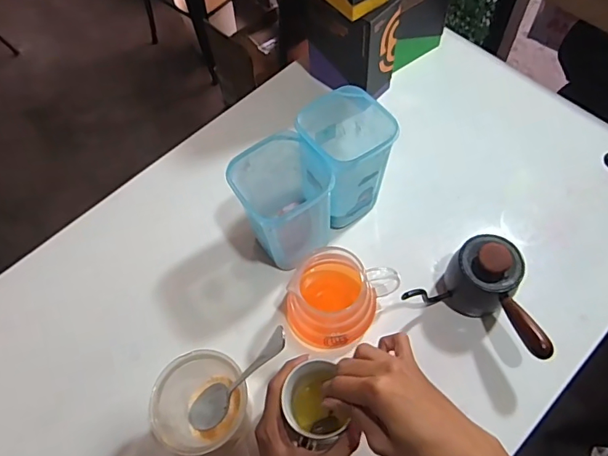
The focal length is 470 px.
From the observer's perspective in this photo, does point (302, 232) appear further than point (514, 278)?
Yes

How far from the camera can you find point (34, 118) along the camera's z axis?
1.85m

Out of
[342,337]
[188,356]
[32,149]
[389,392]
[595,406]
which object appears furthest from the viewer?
[32,149]

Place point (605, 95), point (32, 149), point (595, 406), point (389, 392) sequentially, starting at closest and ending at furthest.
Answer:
point (389, 392), point (605, 95), point (595, 406), point (32, 149)

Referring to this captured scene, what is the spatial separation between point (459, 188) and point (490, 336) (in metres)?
0.21

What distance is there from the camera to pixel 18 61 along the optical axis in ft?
6.25

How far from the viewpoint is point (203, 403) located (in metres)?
0.49

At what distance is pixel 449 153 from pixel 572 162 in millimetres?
164

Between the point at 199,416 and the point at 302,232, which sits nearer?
the point at 199,416

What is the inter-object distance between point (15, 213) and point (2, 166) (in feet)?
0.65

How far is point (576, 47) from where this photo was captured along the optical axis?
875mm

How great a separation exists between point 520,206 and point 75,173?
1.67 m

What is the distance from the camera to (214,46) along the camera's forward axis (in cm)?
164.0

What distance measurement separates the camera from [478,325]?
54.1 cm

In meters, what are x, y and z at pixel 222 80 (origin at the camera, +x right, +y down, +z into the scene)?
(-0.295, -0.534, 1.713)

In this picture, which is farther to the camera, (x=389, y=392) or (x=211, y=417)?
(x=211, y=417)

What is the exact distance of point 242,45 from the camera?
5.011 feet

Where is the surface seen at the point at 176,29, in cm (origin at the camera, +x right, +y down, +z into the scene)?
(-50.6, -78.9, 189.3)

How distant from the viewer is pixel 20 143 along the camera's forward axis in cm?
181.3

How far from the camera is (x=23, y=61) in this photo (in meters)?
1.91

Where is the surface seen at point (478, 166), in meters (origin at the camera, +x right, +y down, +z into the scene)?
(0.241, -0.085, 0.642)

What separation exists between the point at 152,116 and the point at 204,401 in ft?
5.30

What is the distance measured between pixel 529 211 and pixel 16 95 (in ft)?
6.40
